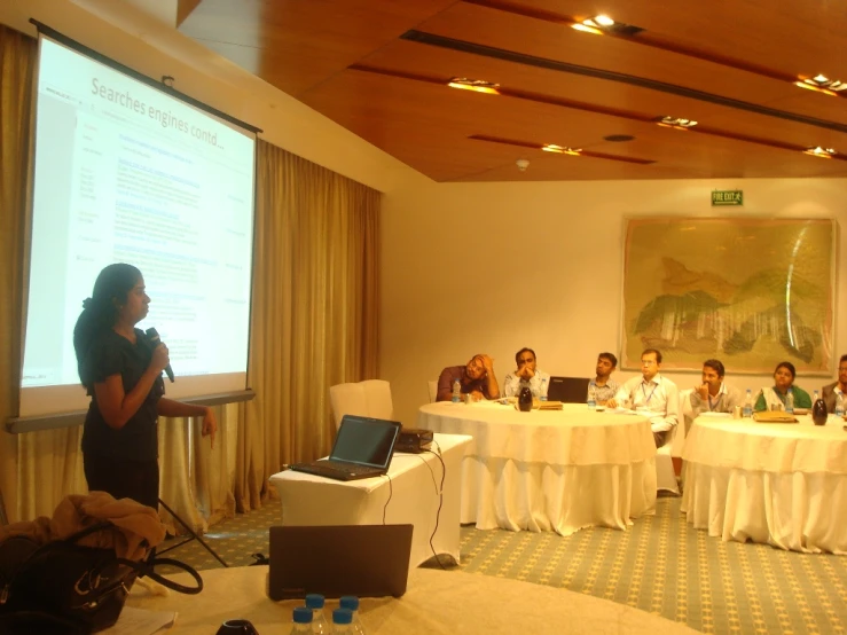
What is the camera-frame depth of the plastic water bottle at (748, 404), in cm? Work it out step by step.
Edge pixels: (748, 388), (746, 417)
Real span parallel to the image plane ≈ 21.7 cm
Apparent span = sqrt((748 - 746)^2 + (417 - 388)^2) = 29 px
Focal length ≈ 820 px
Depth = focal length * real span / apparent span = 820 * 21.7 / 29 = 613.6 cm
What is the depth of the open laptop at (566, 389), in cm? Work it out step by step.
Edge pixels: (547, 389), (588, 391)
Real span parallel to the image plane ≈ 35.7 cm
Apparent span = sqrt((588 - 547)^2 + (391 - 389)^2) = 41 px
Depth = focal length * real span / apparent span = 820 * 35.7 / 41 = 714.0 cm
